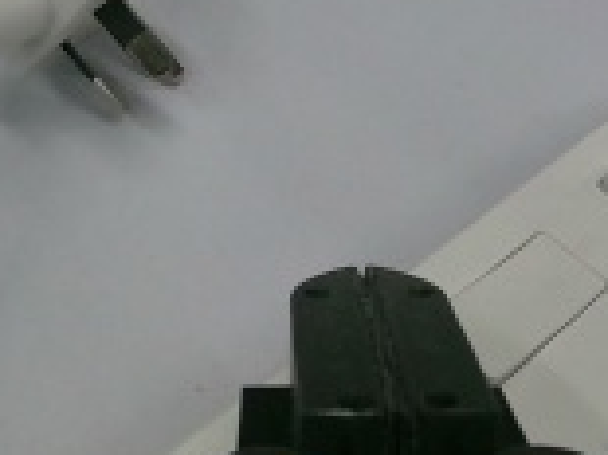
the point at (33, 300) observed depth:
0.15 metres.
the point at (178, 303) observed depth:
0.15 metres.
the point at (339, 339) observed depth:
0.09 metres.
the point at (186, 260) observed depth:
0.16 metres.
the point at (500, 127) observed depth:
0.18 metres.
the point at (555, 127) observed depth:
0.19 metres.
